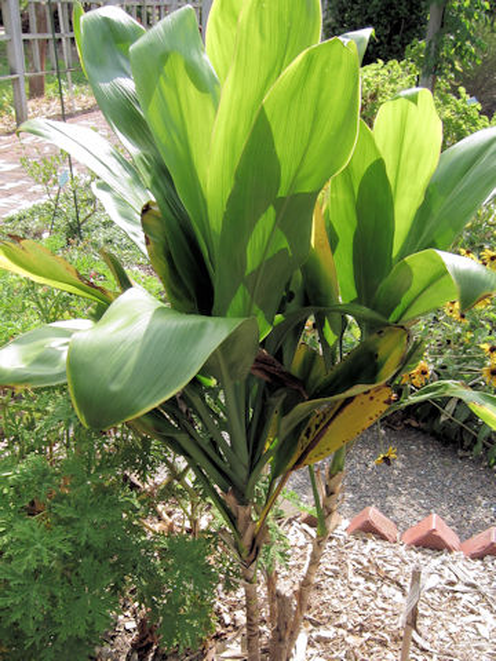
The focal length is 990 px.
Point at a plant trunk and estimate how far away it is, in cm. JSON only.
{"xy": [316, 555], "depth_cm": 168.3}
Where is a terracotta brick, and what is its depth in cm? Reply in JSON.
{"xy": [431, 534], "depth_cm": 238.0}
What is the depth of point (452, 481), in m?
2.884
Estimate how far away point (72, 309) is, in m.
2.000
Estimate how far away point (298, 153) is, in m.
1.188
